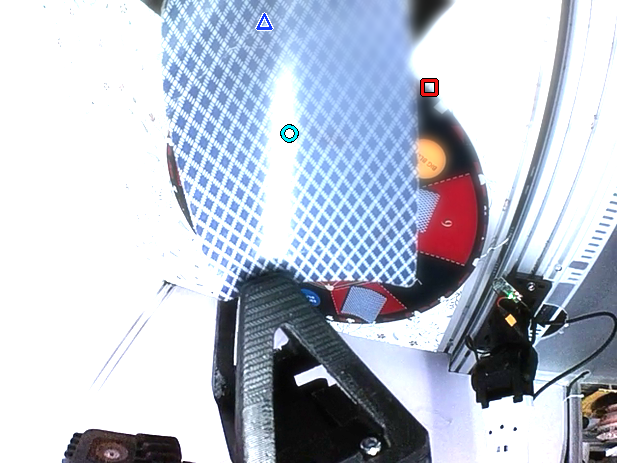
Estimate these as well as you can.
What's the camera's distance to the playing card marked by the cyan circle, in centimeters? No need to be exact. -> 7
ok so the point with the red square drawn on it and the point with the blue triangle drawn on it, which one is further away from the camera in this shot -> point with the red square drawn on it
